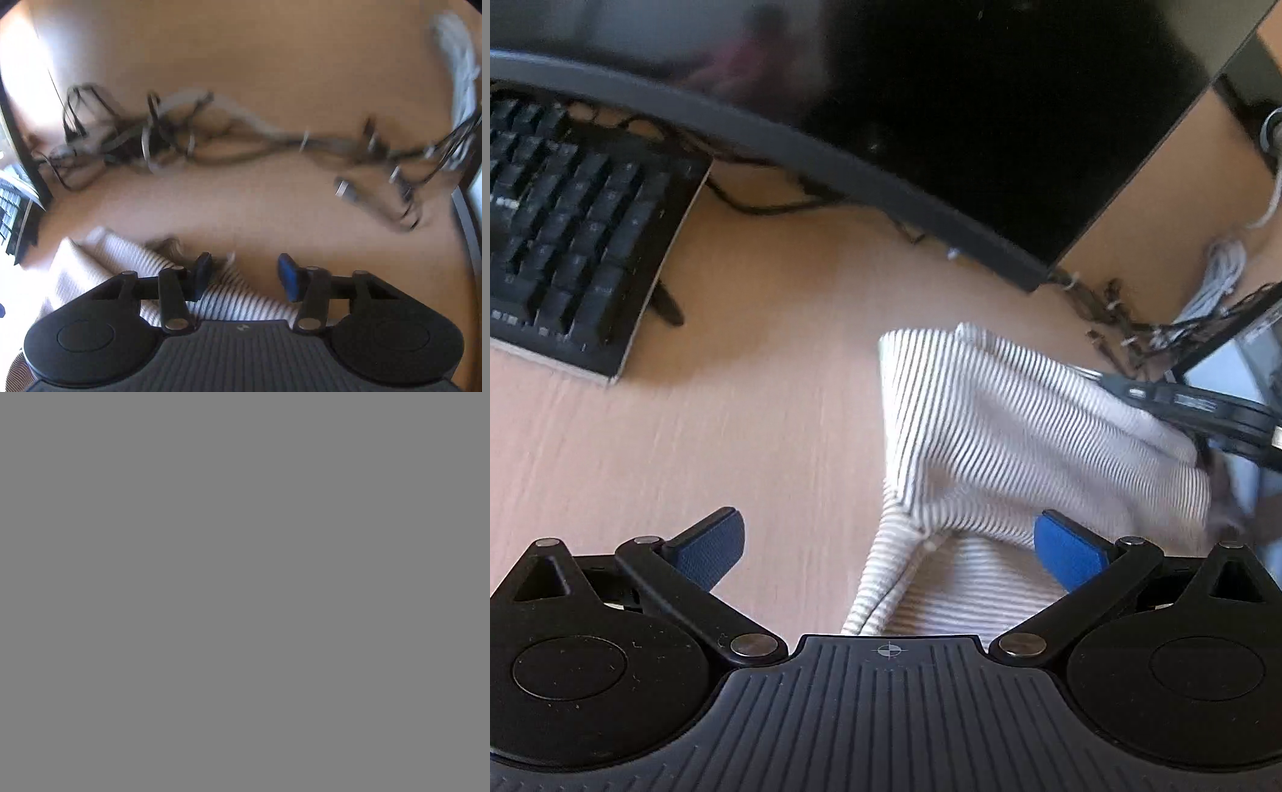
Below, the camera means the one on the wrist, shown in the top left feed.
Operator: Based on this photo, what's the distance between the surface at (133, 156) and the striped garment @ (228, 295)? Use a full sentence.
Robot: As the crow flies, the surface at (133, 156) to the striped garment @ (228, 295) is 0.243 m.
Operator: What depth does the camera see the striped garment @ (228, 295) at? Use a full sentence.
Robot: Measured from the camera, the striped garment @ (228, 295) is 0.109 m away.
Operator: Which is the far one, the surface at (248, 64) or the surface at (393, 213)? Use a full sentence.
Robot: As for the surface at (248, 64) and the surface at (393, 213), the farther away is the surface at (248, 64).
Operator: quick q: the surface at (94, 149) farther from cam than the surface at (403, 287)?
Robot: yes
